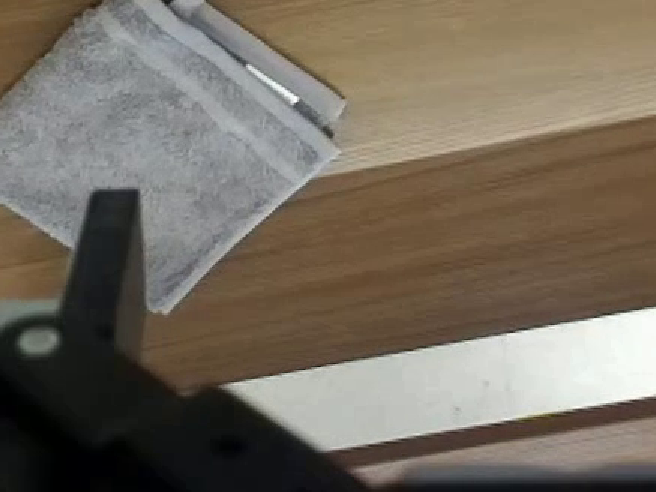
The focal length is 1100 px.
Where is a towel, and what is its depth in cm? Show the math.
Pixel: (161, 107)
Opposite edges: (54, 46), (249, 232)
Size in the image = sqrt((249 - 54)^2 + (232 - 46)^2) = 269 px
True size ≈ 17.5 cm
Depth = focal length * true size / size in the image = 1100 * 17.5 / 269 = 71.6 cm
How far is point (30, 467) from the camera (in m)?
0.11
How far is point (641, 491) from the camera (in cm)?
9.5
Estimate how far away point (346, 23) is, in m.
0.65
